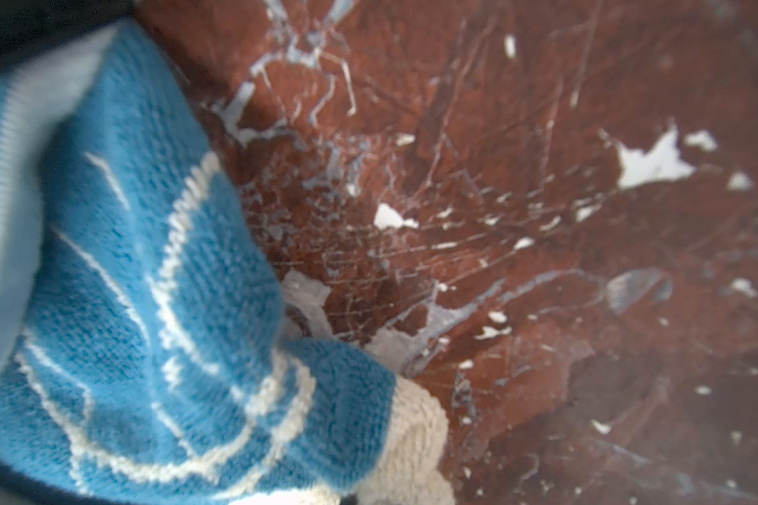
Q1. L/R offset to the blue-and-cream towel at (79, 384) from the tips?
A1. Left 69 mm

